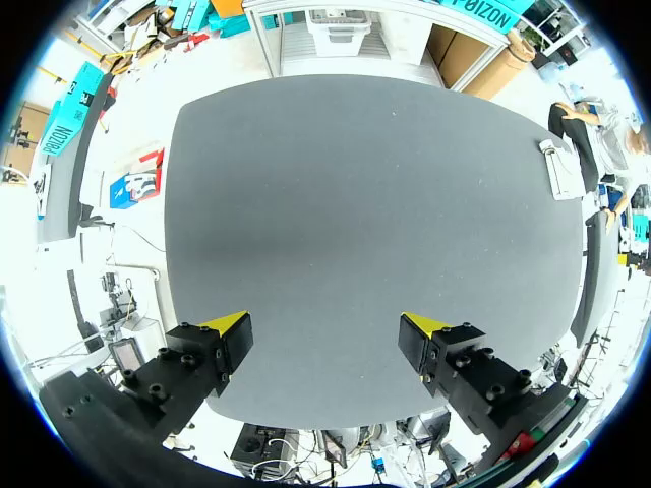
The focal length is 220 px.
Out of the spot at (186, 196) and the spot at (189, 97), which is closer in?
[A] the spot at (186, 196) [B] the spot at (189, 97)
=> [A]
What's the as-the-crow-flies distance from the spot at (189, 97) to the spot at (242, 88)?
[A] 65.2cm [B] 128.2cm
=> [B]
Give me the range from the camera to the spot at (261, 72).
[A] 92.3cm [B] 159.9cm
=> [A]
